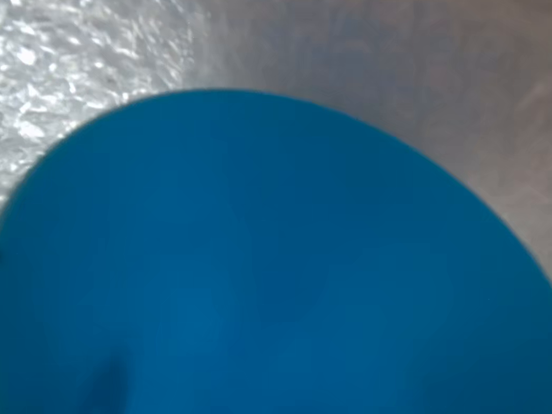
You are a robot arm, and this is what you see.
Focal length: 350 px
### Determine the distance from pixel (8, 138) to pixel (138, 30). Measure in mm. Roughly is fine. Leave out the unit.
59

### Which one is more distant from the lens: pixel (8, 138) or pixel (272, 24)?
pixel (8, 138)

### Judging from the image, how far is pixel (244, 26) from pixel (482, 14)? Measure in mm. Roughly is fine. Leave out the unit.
60

